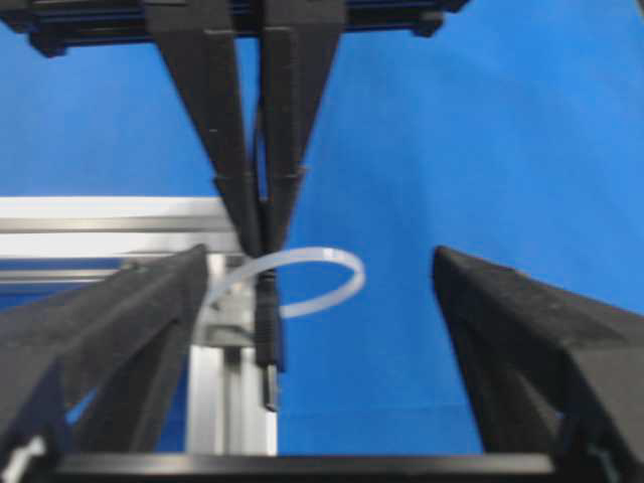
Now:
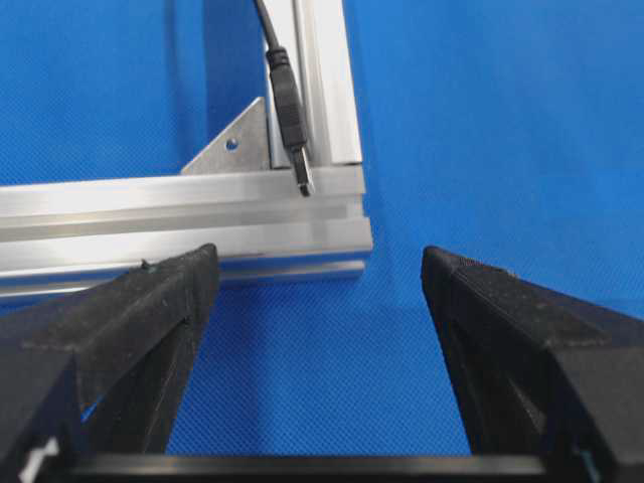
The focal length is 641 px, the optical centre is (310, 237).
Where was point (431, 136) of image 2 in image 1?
out of view
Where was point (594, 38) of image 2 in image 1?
out of view
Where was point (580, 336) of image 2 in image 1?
on the gripper
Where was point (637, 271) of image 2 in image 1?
out of view
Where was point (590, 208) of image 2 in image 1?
out of view
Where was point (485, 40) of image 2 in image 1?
out of view
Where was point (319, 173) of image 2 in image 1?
out of view
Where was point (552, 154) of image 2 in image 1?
out of view
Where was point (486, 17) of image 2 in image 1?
out of view
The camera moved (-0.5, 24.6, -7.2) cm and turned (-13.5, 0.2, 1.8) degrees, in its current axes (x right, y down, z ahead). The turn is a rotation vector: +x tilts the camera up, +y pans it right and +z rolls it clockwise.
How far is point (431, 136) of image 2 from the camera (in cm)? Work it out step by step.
Match in image 1: out of view, so can't triangulate
Depth ≈ 24.7 cm
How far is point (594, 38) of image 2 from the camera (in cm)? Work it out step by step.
Match in image 1: out of view, so can't triangulate
Depth ≈ 27.1 cm
